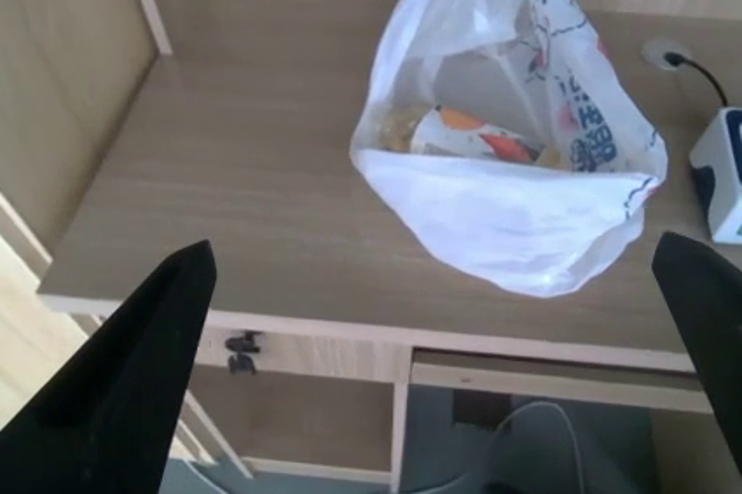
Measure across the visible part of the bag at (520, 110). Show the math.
True span ≈ 19.2 cm
Edges: (386, 201), (603, 54)
Span in pixels = √((603 - 386)² + (201 - 54)²) = 262 px
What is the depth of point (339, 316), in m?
0.461
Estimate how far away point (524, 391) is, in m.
0.573
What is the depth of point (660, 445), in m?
1.047
